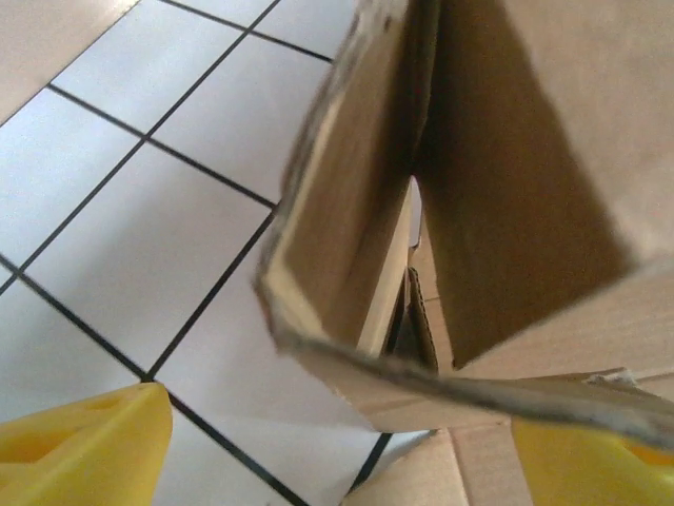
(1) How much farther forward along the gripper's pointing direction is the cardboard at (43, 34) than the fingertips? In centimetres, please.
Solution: 22.8 centimetres
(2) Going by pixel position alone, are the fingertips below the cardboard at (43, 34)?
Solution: yes
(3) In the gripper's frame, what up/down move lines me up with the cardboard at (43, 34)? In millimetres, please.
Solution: up by 81 millimetres
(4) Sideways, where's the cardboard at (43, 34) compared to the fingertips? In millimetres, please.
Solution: left by 188 millimetres
